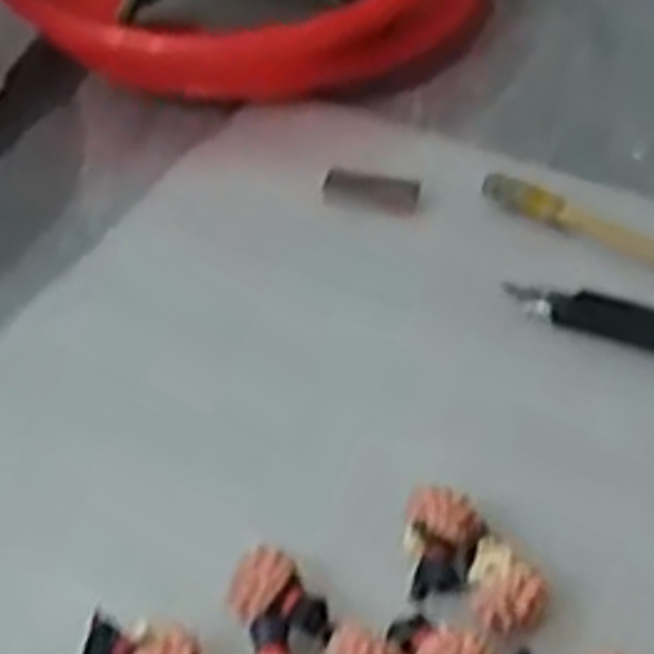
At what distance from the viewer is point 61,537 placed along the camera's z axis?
1.388ft

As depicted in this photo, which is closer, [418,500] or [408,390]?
[418,500]

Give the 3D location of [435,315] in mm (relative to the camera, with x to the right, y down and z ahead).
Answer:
(35, -4, 468)

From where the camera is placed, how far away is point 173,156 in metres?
0.536

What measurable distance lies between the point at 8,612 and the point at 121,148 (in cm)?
20.2

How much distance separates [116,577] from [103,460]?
0.047m

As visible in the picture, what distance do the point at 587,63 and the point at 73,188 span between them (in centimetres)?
20.4

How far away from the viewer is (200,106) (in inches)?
21.52

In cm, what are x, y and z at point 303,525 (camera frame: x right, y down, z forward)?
(-0.7, 5.7, 41.8)

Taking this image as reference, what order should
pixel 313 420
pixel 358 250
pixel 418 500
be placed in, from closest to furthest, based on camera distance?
pixel 418 500 < pixel 313 420 < pixel 358 250

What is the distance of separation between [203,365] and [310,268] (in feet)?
0.165

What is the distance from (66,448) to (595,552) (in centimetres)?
16.6

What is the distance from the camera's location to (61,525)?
0.426m

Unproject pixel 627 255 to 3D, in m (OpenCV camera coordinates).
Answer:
(0.099, -0.023, 0.470)

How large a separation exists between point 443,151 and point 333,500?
0.501ft

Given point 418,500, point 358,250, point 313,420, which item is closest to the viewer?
point 418,500

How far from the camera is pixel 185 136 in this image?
542mm

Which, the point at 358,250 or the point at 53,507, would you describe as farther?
the point at 358,250

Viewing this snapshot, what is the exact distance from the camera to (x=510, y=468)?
42.3cm

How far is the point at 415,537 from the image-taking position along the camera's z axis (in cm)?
39.2

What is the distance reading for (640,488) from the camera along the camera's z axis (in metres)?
0.411

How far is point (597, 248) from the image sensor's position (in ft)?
1.549
